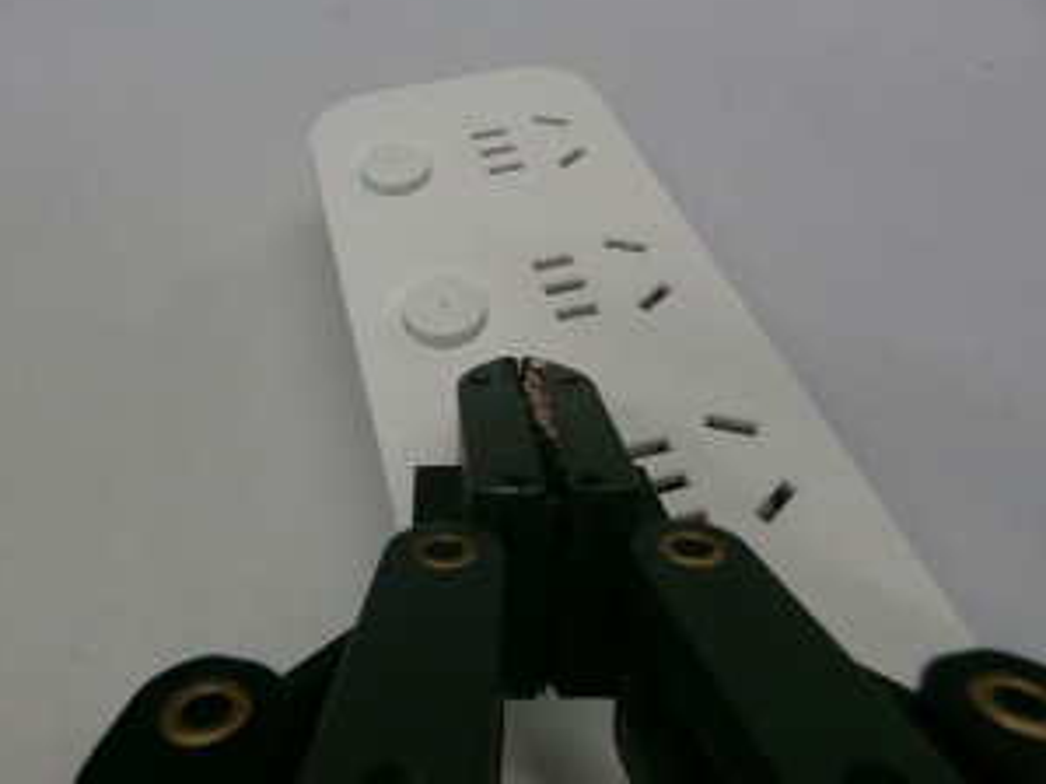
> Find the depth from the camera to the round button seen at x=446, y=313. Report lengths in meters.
0.129 m.
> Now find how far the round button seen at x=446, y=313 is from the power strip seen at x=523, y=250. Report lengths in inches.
0.9 in.
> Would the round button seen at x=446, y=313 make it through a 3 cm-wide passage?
Yes.
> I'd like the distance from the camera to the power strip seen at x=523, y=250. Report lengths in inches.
5.5 in.
